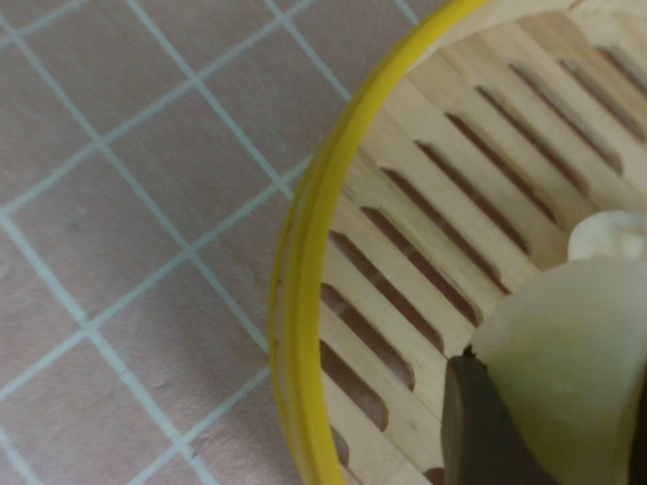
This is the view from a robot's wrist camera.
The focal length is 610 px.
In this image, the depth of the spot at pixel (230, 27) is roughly 10 inches.
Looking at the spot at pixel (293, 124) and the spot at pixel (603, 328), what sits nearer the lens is the spot at pixel (603, 328).
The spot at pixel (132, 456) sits 8 inches from the camera.
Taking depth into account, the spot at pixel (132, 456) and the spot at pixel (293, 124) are 5 inches apart.
